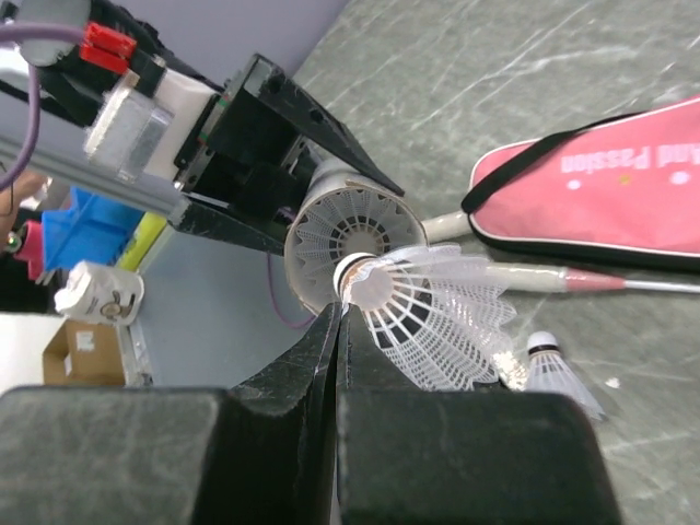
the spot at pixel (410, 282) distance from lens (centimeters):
17.5
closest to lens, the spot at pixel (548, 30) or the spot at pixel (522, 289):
spot at pixel (522, 289)
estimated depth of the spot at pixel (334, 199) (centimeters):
19.3
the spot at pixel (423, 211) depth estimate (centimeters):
51.7
